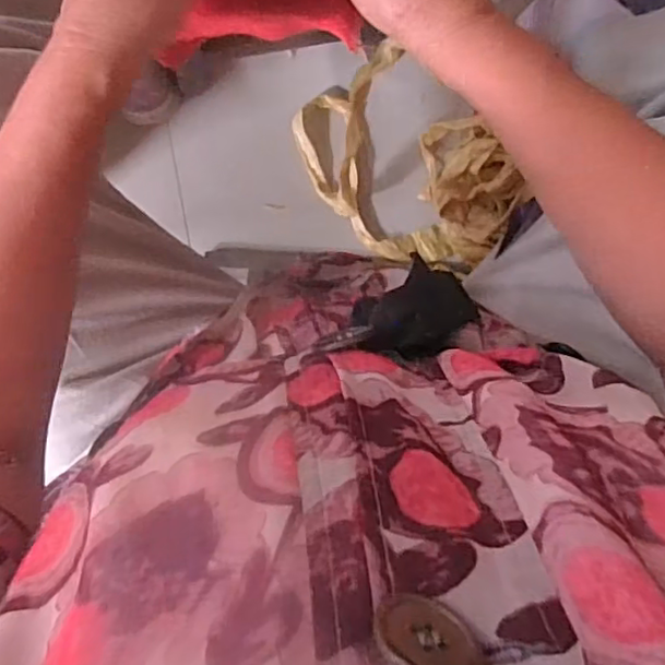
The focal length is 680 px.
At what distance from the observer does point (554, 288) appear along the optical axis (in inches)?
18.16

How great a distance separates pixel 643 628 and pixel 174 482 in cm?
14.2

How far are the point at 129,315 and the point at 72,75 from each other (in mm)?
193

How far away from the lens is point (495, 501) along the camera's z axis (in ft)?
0.789

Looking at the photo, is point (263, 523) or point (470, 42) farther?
point (470, 42)

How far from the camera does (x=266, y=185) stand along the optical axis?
827mm

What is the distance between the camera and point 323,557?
0.213m

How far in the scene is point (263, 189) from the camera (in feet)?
2.717

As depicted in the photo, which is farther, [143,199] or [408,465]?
[143,199]

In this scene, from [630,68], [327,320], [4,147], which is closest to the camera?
[4,147]

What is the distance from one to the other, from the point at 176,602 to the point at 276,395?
0.292 ft

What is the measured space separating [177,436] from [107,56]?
0.551 feet

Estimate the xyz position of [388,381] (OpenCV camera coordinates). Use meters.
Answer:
(0.022, 0.018, 0.281)

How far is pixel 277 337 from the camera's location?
0.356m

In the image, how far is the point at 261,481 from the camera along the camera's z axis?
0.757 ft

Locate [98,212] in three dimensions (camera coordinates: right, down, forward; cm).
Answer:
(-15.4, -7.9, 43.3)

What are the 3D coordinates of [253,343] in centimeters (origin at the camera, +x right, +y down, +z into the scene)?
(-4.2, 0.4, 35.7)

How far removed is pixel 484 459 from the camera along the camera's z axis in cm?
25.8

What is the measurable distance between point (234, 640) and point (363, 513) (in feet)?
0.179

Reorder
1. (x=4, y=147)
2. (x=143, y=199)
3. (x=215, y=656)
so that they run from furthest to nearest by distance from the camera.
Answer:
(x=143, y=199) > (x=4, y=147) > (x=215, y=656)

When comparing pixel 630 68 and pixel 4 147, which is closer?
pixel 4 147

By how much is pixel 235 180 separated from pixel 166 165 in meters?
0.086

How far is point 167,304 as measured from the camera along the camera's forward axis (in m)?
0.460
